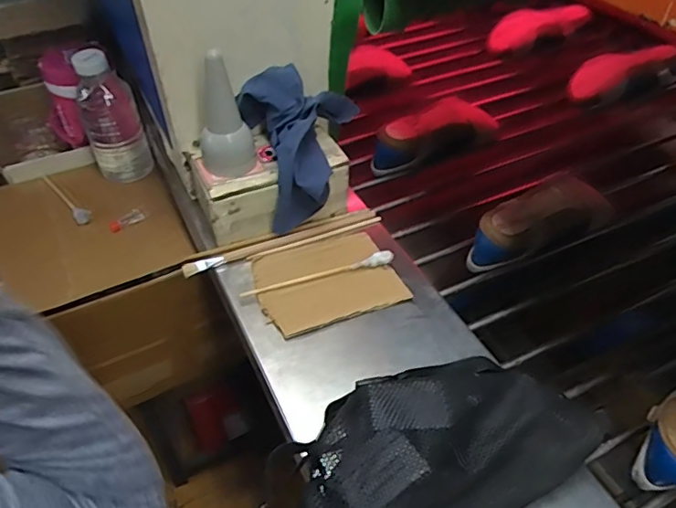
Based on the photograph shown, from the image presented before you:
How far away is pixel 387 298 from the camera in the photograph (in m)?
0.645

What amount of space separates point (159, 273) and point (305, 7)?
429 millimetres

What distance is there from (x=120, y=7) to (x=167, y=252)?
1.900 ft

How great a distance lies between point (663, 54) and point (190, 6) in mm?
1039

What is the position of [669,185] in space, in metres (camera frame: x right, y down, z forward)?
(0.586, -0.120, 0.935)

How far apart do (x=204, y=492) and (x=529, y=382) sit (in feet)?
3.411

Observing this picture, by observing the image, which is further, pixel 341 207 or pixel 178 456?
pixel 178 456

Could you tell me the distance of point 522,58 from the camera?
128.6 centimetres

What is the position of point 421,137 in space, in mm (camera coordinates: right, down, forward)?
(144, -201, 912)

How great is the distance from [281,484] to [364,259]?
31.1 cm

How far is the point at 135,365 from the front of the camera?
2.930 feet

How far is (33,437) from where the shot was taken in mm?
320

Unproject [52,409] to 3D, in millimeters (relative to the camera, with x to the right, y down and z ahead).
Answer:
(-172, 94, 318)

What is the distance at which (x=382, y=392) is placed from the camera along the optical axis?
18.85 inches

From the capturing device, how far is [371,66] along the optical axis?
1090mm

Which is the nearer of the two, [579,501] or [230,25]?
[579,501]

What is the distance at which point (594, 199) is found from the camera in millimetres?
781

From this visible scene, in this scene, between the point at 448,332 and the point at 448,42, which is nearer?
the point at 448,332

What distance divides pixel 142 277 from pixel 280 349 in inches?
11.66

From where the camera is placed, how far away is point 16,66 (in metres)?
1.142

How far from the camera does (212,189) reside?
669 mm

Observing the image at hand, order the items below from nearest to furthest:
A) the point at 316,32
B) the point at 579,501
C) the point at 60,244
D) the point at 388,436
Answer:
the point at 388,436
the point at 579,501
the point at 316,32
the point at 60,244

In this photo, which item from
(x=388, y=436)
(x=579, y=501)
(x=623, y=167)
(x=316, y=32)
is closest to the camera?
(x=388, y=436)
